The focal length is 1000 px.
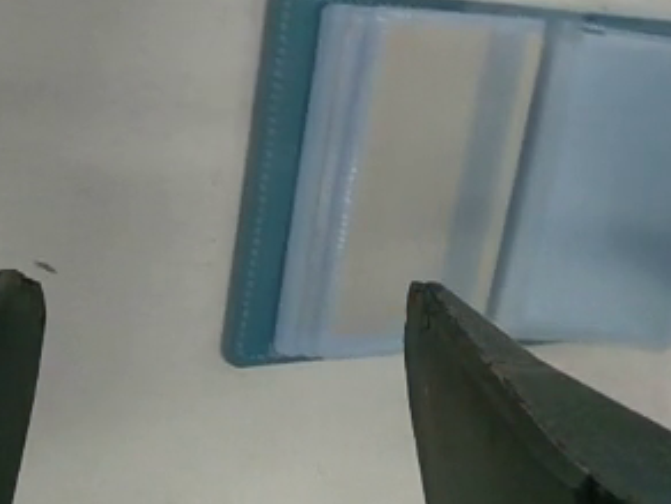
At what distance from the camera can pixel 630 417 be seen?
94 millimetres

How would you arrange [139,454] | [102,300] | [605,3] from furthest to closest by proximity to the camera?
[605,3]
[139,454]
[102,300]

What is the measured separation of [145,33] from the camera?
9.05 inches

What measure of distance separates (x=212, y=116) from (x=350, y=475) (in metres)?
0.128

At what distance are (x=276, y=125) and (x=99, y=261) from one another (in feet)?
0.184

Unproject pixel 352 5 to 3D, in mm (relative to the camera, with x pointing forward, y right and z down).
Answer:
(245, 4, -61)

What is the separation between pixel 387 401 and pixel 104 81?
0.451ft

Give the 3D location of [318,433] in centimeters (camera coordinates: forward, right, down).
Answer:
(30.1, -0.6, 5.4)

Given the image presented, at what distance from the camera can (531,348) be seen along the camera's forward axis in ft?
1.100

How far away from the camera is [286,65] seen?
0.247 m

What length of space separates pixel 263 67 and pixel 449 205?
0.067m

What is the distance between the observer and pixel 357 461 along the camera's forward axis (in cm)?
31.3

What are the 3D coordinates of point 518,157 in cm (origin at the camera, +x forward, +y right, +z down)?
(28.8, 5.1, -2.7)

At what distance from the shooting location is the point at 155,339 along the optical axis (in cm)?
26.1

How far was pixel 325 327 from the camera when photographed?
273 mm

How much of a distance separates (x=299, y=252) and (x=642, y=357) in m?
0.160

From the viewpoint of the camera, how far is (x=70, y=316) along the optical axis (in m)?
0.246

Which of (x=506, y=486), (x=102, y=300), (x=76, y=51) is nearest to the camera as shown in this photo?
(x=506, y=486)

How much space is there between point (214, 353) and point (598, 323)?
0.400 feet

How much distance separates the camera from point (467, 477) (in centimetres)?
10.9

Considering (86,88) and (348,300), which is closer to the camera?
(86,88)

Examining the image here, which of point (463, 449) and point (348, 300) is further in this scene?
point (348, 300)

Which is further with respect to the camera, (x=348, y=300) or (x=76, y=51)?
(x=348, y=300)
